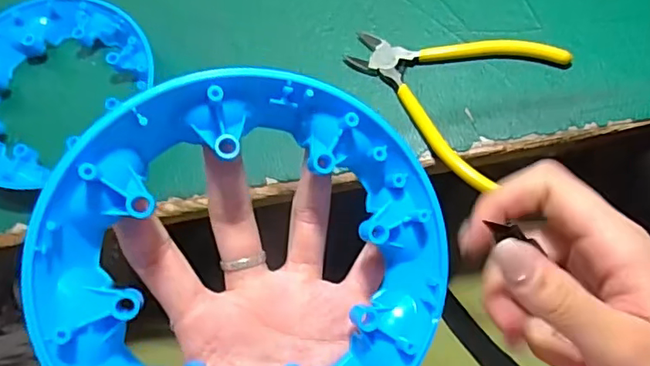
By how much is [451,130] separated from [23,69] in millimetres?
308

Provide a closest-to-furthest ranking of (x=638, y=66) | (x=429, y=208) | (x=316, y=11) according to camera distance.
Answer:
(x=429, y=208)
(x=638, y=66)
(x=316, y=11)

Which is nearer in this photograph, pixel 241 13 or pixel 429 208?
pixel 429 208

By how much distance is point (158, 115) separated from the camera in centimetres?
19.2

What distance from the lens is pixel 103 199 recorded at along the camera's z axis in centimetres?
19.1

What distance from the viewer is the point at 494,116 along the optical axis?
0.355 meters

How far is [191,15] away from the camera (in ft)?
1.358

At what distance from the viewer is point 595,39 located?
14.18 inches

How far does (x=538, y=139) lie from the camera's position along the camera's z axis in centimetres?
34.9

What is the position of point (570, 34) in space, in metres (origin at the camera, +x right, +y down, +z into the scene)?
(0.173, -0.105, 0.365)

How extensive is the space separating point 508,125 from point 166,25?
25.1cm

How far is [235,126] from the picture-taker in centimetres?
20.3

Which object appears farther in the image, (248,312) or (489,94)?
(489,94)

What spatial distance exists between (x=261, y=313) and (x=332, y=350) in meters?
0.033

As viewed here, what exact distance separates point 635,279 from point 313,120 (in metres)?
0.130

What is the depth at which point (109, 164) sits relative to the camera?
18.9 cm

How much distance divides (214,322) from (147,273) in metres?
0.031

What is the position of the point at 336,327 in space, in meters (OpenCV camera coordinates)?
(0.005, 0.059, 0.223)

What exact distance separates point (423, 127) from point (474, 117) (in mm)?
36

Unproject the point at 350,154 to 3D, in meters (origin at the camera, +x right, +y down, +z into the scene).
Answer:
(0.011, -0.011, 0.213)

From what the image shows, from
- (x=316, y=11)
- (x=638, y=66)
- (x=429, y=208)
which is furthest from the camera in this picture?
(x=316, y=11)

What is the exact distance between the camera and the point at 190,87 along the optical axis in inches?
7.55

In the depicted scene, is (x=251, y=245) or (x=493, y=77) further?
(x=493, y=77)
